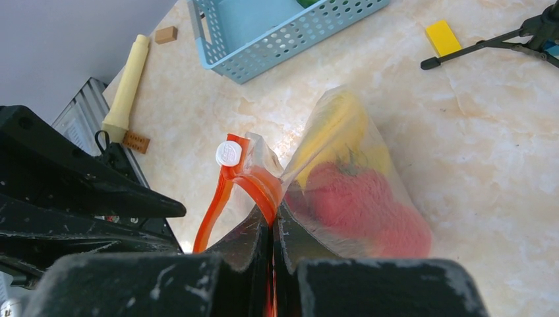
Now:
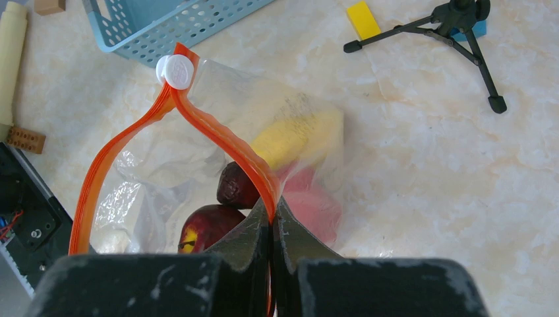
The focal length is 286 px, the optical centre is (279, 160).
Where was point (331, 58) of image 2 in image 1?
[407, 75]
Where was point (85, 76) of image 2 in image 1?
[185, 91]
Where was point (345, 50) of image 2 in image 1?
[422, 67]
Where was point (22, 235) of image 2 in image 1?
[123, 220]
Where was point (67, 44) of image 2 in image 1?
[174, 65]
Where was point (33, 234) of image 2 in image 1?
[132, 220]
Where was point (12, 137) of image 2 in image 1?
[127, 139]
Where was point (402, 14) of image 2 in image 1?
[486, 31]
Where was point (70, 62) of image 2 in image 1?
[175, 80]
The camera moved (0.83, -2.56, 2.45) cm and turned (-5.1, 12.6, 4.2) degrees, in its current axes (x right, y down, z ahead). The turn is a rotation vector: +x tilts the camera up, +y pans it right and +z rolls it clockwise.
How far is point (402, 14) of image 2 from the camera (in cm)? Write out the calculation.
In image 1: (486, 31)
Lens distortion: small
Without the rotation = (486, 31) rotated by (5.1, -12.6, -4.2) degrees = (399, 5)
Parallax in y = 5 - 14 = -9 px, too small to triangulate
Depth by eye ≈ 36.3 cm
